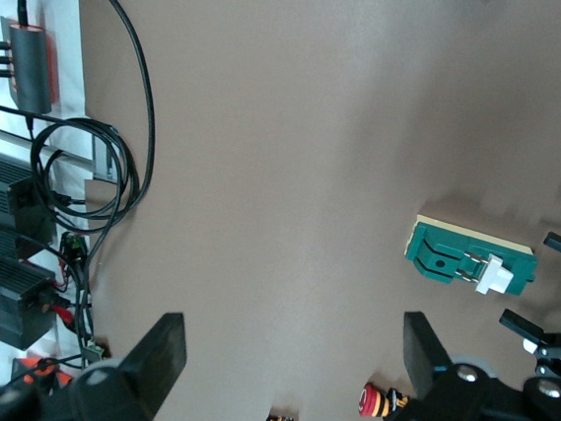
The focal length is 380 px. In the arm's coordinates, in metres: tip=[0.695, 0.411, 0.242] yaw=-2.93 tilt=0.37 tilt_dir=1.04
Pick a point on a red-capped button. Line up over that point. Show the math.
Red-capped button: at (380, 401)
Going straight down, the gripper lands at: (367, 153)
Offset right in the picture ≈ 0.032 m
Offset up in the picture ≈ -0.333 m
Picture right, in the arm's axes = (cos(yaw), sin(yaw)) = (cos(-2.93), sin(-2.93)) = (-0.978, -0.210)
Picture up, in the arm's axes = (-sin(yaw), cos(yaw)) = (0.210, -0.978)
Move = offset right × picture right + offset up × picture up = 0.032 × (-0.978, -0.210) + (-0.333) × (0.210, -0.978) = (-0.101, 0.319) m
New position = tip + move = (0.695, 0.411) + (-0.101, 0.319) = (0.594, 0.730) m
Length of the move = √((-0.101)² + 0.319²) = 0.335 m
Already lined up (within 0.02 m)? 0.335 ≥ 0.02, so no
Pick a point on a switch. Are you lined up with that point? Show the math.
Switch: at (463, 254)
Going straight down, the gripper lands at: (367, 153)
Offset right in the picture ≈ 0.099 m
Offset up in the picture ≈ -0.081 m
Picture right, in the arm's axes = (cos(yaw), sin(yaw)) = (cos(-2.93), sin(-2.93)) = (-0.978, -0.210)
Picture up, in the arm's axes = (-sin(yaw), cos(yaw)) = (0.210, -0.978)
Move = offset right × picture right + offset up × picture up = 0.099 × (-0.978, -0.210) + (-0.081) × (0.210, -0.978) = (-0.114, 0.058) m
New position = tip + move = (0.695, 0.411) + (-0.114, 0.058) = (0.581, 0.469) m
Length of the move = √((-0.114)² + 0.058²) = 0.128 m
Lined up (within 0.02 m)? 0.128 ≥ 0.02, so no
